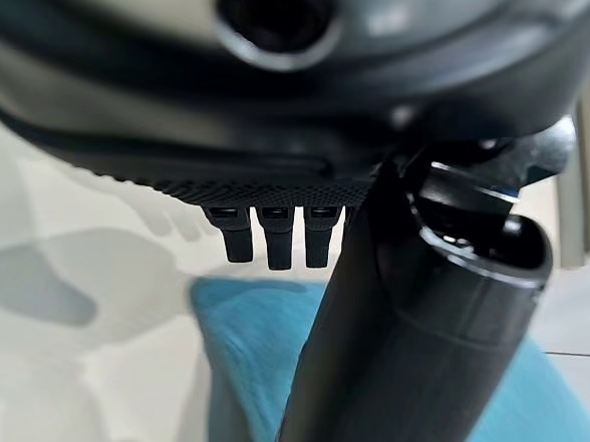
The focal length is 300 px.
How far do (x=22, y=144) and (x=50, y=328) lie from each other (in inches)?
3.86

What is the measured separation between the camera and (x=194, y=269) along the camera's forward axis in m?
0.235

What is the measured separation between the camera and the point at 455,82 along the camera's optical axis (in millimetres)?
48

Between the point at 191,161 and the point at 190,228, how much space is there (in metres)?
0.182

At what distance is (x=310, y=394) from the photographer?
7.6 cm

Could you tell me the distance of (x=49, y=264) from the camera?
175mm

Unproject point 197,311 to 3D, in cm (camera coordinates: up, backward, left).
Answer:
(-6.9, -23.5, 7.4)

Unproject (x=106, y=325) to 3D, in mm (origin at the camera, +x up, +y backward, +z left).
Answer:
(-64, -193, 114)

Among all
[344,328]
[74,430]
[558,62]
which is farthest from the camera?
[74,430]

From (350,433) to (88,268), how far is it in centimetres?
18.2

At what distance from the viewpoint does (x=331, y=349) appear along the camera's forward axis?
0.070m

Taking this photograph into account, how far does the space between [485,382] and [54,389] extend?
21.7cm

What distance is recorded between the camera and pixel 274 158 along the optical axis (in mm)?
63

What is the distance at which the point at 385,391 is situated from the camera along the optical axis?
59mm

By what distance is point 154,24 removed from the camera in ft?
0.151

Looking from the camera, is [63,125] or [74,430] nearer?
[63,125]

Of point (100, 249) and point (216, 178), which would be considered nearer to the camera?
point (216, 178)
